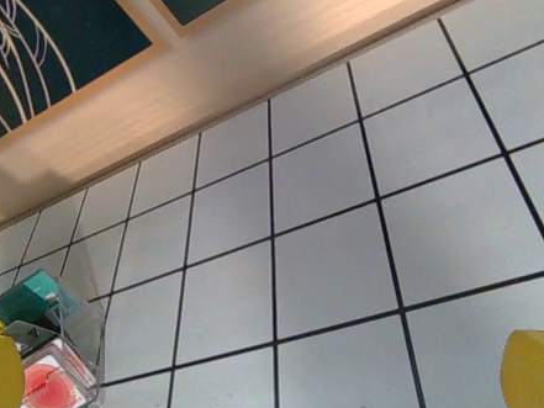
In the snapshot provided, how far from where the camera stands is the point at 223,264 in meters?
0.45

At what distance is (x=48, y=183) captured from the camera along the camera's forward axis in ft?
2.39

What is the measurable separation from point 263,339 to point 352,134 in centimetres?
20.5

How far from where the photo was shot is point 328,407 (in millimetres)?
328

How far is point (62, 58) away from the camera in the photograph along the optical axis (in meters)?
0.57

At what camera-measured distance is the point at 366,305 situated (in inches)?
14.02

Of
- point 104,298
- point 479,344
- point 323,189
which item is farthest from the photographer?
point 104,298

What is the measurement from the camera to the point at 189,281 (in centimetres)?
46.4

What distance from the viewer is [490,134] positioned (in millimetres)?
383

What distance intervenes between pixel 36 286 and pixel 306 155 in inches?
11.51

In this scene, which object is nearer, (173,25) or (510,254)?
(510,254)

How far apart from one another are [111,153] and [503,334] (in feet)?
1.81

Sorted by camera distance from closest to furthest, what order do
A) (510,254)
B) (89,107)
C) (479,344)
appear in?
(479,344), (510,254), (89,107)

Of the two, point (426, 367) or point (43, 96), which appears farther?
point (43, 96)

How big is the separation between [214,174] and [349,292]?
0.23 meters

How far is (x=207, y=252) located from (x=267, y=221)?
0.07 m

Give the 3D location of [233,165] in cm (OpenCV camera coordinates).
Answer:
(-4.2, -4.2, 53.1)

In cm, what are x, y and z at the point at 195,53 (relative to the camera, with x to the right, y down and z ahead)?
(-9.1, -17.8, 56.5)

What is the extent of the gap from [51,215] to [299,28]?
0.44m

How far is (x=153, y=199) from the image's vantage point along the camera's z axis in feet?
1.89

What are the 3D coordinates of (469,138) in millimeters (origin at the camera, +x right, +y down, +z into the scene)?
(156, -52, 392)

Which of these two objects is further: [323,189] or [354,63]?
[354,63]

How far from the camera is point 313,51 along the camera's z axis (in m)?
0.56
